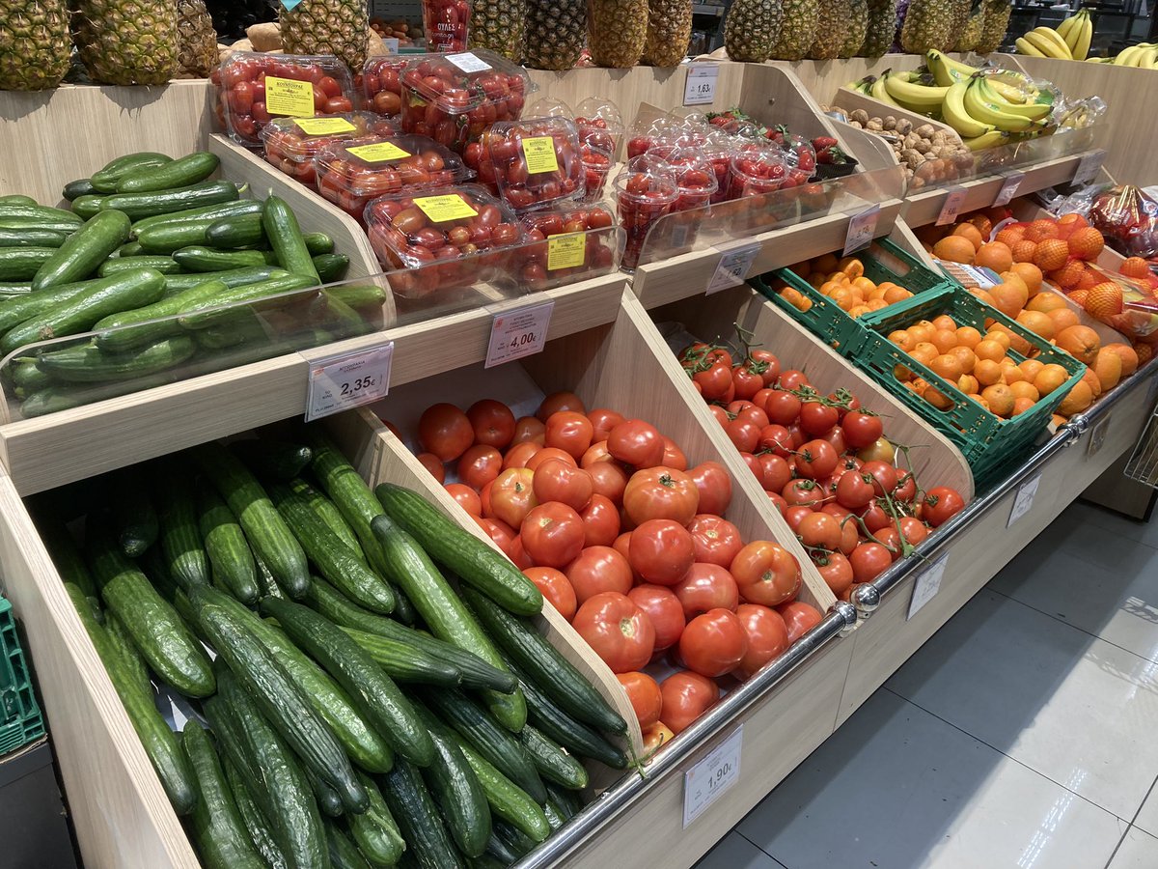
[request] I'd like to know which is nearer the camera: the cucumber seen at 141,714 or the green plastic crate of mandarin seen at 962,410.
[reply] The cucumber is in front.
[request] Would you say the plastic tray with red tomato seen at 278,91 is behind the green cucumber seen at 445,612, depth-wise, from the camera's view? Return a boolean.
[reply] True
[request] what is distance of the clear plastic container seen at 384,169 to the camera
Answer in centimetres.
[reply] Looks like 138.6 centimetres.
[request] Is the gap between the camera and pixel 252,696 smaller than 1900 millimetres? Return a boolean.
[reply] True
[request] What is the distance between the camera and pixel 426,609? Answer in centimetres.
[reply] It's roughly 113.0 centimetres from the lens.
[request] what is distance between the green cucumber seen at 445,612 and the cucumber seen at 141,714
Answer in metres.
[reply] approx 0.279 metres
